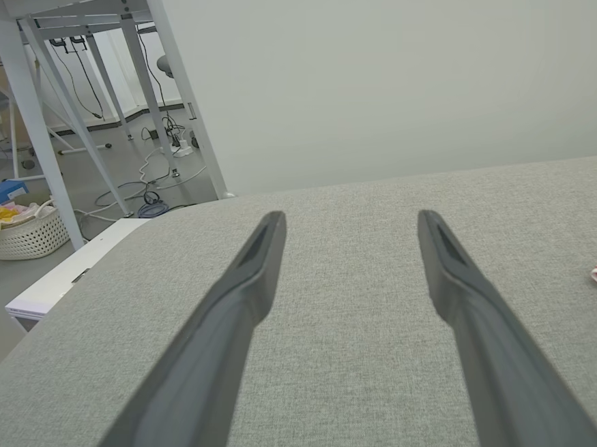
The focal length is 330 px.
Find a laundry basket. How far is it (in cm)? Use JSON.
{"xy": [24, 232], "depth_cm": 107.8}
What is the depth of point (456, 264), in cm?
8.2
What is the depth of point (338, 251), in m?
0.329
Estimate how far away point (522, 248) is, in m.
0.291
